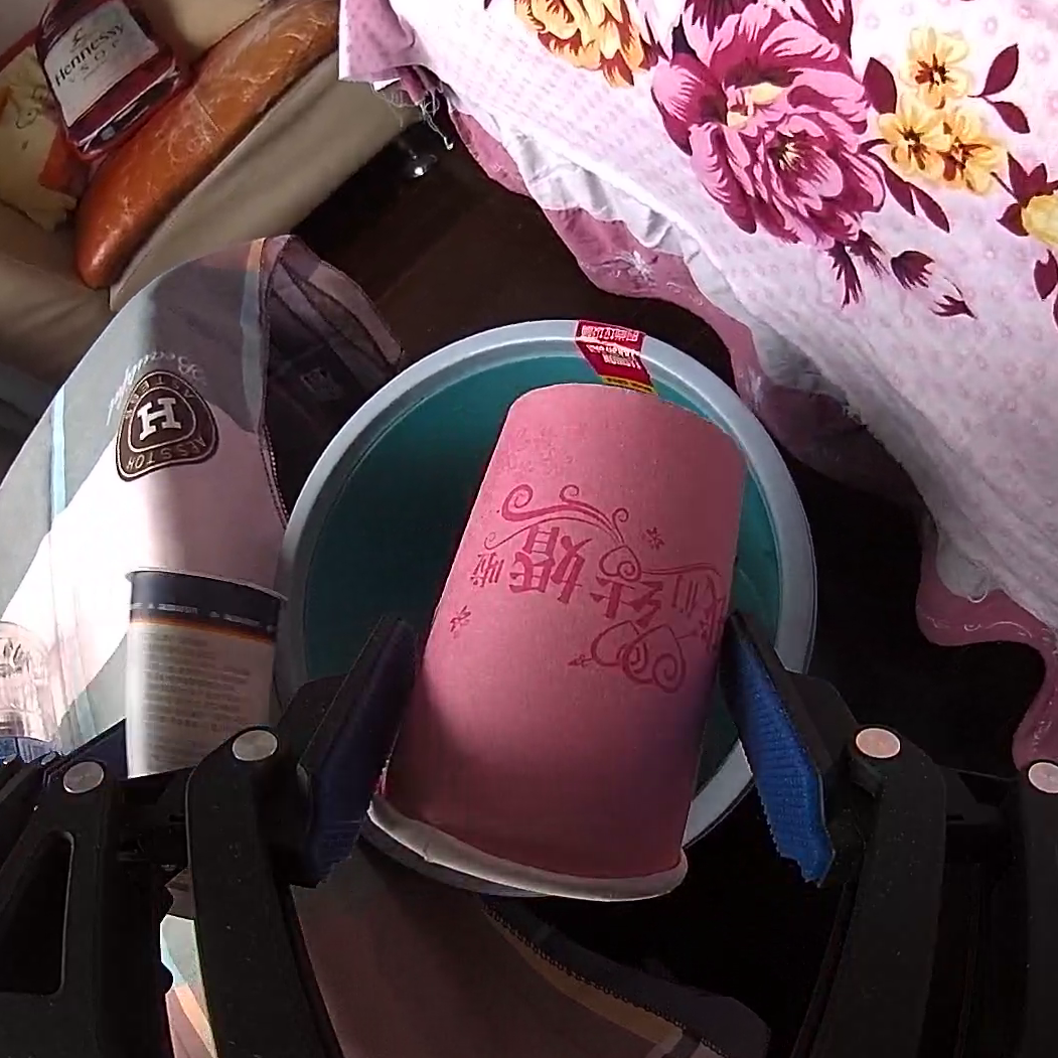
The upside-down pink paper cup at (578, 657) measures 4.9 cm across.
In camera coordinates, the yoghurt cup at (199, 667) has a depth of 20.6 cm.
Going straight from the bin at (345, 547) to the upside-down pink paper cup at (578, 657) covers 23.3 cm.
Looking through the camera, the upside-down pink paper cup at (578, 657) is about 8.8 cm away.
